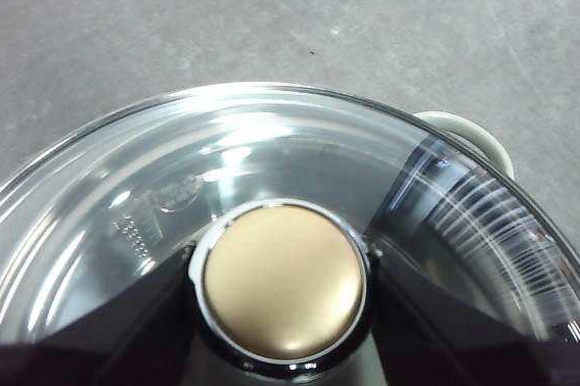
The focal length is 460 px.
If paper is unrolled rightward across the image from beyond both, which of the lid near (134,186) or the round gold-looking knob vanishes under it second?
the round gold-looking knob
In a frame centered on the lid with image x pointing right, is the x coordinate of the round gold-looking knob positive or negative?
positive
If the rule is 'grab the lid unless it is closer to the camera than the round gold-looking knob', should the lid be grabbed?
yes
